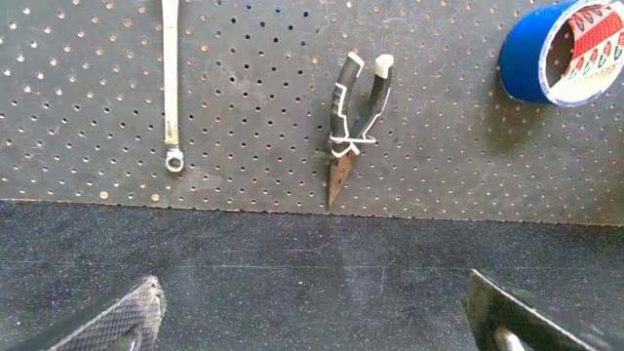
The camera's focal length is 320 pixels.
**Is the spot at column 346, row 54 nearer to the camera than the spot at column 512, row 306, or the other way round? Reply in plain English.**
Looking at the spot at column 512, row 306 and the spot at column 346, row 54, what sits nearer the lens is the spot at column 512, row 306.

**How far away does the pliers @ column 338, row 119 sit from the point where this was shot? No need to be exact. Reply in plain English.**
Along the camera's viewing axis, the pliers @ column 338, row 119 are 0.29 metres out.

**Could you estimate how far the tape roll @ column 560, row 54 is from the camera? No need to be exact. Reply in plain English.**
The distance from the camera to the tape roll @ column 560, row 54 comes out to 0.33 metres.

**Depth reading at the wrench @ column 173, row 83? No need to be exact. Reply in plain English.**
Relative to the camera, the wrench @ column 173, row 83 sits at a depth of 0.30 metres.

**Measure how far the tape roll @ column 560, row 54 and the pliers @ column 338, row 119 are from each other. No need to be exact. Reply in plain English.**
The distance of the tape roll @ column 560, row 54 from the pliers @ column 338, row 119 is about 0.25 metres.

